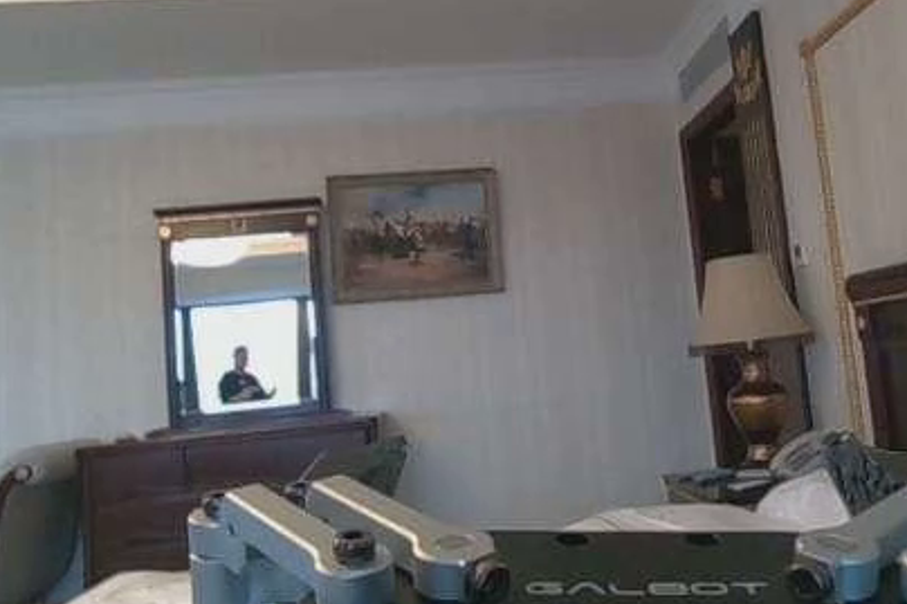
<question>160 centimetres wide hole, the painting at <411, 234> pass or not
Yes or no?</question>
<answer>Yes.</answer>
